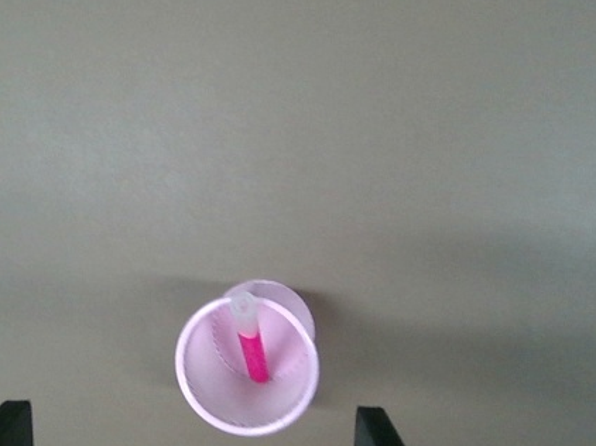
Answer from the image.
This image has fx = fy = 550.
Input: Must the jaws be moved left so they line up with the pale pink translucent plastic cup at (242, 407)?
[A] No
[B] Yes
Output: A
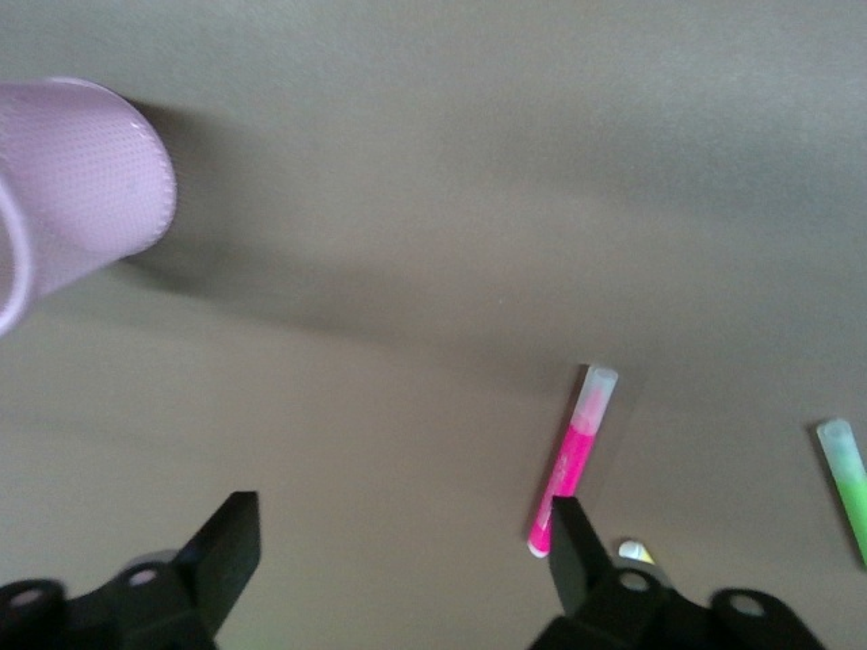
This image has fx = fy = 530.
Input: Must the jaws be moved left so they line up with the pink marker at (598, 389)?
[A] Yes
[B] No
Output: B
